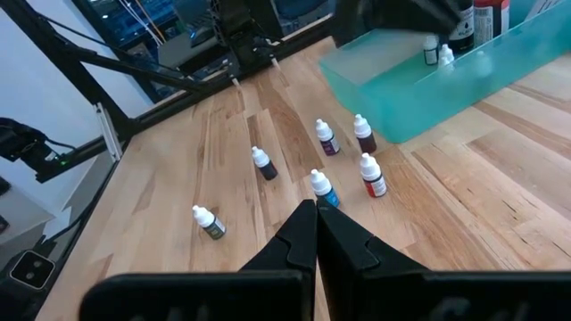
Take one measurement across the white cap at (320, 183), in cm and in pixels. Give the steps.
Real size ≈ 2.7 cm
Opposite edges: (313, 169), (325, 194)
Apparent size = √((325 - 313)² + (194 - 169)²) = 28 px
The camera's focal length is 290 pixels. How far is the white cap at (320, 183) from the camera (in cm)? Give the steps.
Depth = focal length × real size / apparent size = 290 × 2.7 / 28 = 28.0 cm
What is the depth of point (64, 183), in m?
2.57
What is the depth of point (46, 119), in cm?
244.3
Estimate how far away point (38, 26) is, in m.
0.55
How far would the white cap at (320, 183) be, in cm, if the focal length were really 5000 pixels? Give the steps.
Depth = focal length × real size / apparent size = 5000 × 2.7 / 28 = 482.1 cm
